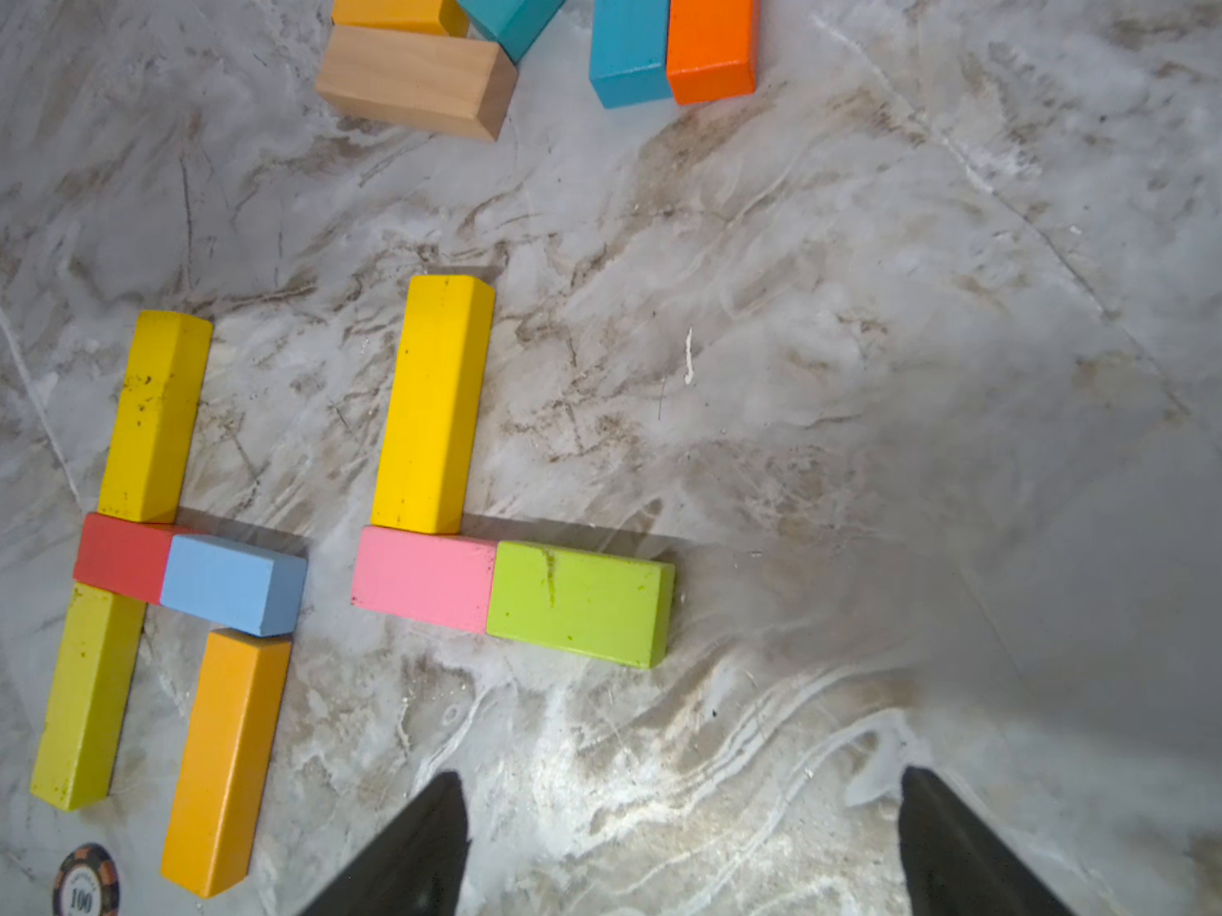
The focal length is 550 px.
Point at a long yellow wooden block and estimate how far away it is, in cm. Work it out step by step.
Pixel: (154, 420)
Edge pixels: (117, 409), (193, 424)
Apparent size = √((193 − 117)² + (424 − 409)²) = 77 px
Actual size ≈ 3.3 cm
Depth = focal length × actual size / apparent size = 550 × 3.3 / 77 = 23.6 cm
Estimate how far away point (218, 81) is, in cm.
27.8
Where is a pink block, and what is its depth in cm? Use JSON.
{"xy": [422, 577], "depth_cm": 19.4}
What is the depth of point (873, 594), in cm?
16.6
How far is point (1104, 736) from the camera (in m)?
0.15
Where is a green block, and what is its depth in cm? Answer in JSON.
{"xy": [569, 600], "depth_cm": 17.7}
